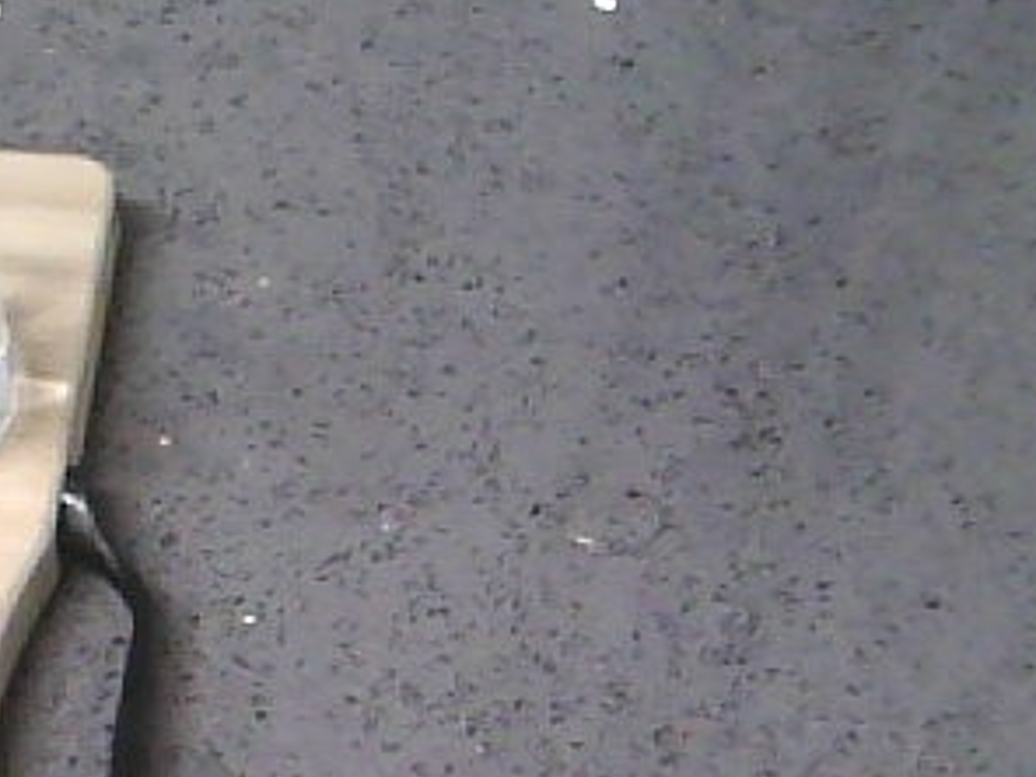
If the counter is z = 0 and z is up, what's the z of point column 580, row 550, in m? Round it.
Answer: 0.00 m.
